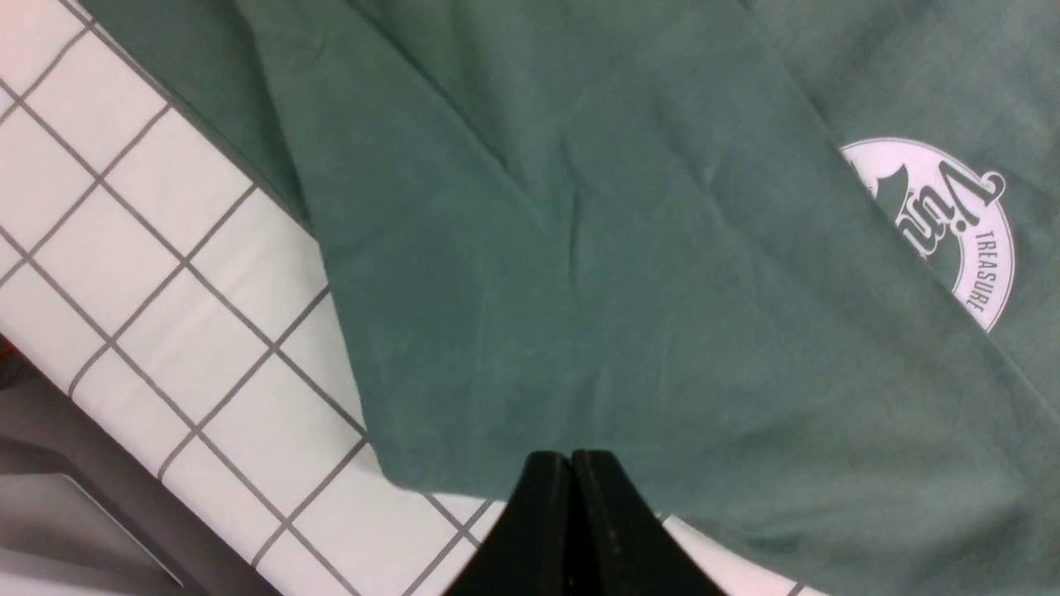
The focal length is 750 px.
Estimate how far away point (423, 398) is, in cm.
26.8
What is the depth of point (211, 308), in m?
0.284
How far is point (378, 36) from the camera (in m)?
0.284
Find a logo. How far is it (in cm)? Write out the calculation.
Location: (952, 223)
Opposite edges: (910, 244), (998, 173)
Size in the image = √((998 - 910)² + (244 - 173)²) = 113 px
Actual size ≈ 4.0 cm
Distance from the camera = focal length × actual size / size in the image = 750 × 4.0 / 113 = 26.5 cm
